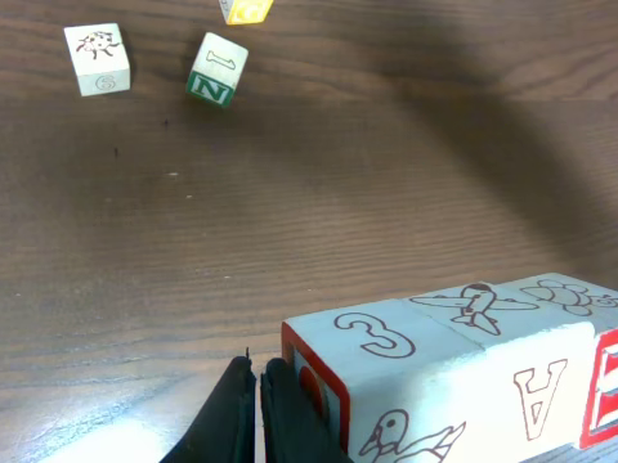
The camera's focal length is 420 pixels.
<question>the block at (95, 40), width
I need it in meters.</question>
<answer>Approx. 0.029 m.</answer>
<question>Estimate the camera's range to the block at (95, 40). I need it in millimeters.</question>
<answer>Approx. 241 mm.</answer>
